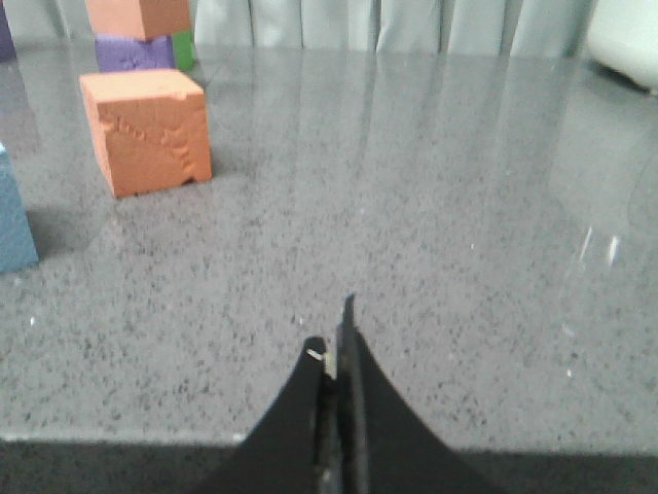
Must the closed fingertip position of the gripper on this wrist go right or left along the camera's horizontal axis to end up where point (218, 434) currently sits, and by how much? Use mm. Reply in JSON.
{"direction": "left", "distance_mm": 40}

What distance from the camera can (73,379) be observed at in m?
0.193

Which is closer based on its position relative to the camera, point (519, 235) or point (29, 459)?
point (29, 459)

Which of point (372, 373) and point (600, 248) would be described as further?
point (600, 248)

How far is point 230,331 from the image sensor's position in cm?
21.7

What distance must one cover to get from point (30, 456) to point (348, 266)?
6.10 inches

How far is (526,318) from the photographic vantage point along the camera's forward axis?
23.3 cm

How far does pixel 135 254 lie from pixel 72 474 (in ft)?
0.375

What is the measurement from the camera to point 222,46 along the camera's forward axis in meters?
0.701

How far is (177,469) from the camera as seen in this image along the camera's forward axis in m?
0.177

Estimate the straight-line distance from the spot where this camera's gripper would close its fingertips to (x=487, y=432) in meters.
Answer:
0.091

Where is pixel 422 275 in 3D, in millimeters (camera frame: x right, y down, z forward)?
(49, 20, 258)

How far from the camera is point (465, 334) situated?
8.72 inches

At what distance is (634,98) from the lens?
554 millimetres

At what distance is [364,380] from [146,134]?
0.846 ft

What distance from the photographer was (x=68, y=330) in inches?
8.48

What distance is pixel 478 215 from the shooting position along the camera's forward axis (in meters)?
0.315

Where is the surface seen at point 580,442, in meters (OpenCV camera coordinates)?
(0.088, 0.072, 0.178)

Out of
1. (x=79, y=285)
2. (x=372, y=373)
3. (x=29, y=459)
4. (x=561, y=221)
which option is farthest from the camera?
(x=561, y=221)

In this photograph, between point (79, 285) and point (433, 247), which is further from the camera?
point (433, 247)

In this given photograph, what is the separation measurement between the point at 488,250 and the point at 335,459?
0.203m

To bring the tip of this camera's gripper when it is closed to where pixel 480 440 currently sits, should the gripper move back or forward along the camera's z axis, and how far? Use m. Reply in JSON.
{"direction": "forward", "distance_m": 0.060}

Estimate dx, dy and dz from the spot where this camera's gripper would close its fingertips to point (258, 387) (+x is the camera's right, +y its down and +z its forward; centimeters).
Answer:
(-2.8, 2.6, 7.6)

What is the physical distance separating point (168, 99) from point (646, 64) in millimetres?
504

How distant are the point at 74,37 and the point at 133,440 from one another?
0.690m

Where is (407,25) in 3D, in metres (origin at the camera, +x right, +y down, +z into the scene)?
(0.112, -0.286, 0.695)

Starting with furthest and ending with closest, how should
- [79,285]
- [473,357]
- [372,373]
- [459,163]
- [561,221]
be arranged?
1. [459,163]
2. [561,221]
3. [79,285]
4. [473,357]
5. [372,373]
